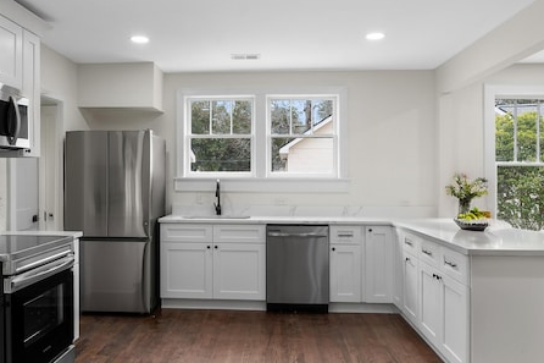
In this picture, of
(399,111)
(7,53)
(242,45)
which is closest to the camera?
(7,53)

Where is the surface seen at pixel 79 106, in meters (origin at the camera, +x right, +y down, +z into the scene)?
(-2.00, -0.78, 4.90)

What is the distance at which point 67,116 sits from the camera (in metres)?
4.64

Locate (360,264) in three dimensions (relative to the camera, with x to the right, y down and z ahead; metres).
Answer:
(0.85, 0.81, 4.66)

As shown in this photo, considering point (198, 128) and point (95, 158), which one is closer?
point (95, 158)

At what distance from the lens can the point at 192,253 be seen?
4668mm

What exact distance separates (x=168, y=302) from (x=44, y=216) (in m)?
1.46

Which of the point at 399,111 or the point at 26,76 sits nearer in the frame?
the point at 26,76

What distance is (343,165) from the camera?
5.26 meters

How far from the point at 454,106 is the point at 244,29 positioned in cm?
253

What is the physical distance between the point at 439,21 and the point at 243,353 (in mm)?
2899

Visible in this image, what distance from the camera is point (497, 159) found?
520 cm

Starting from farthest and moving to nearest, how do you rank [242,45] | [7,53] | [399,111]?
[399,111], [242,45], [7,53]

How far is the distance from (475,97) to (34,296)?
458 cm

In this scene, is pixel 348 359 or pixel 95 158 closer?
pixel 348 359

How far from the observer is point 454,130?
17.0 feet

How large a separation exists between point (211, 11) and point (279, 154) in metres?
2.18

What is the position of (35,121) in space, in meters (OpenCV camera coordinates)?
(-1.69, -0.43, 3.35)

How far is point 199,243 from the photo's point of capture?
15.3 ft

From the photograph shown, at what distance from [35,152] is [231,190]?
2.32 metres

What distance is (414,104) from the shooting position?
5.32 meters

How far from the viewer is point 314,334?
399 cm

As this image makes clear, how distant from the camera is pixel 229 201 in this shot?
207 inches
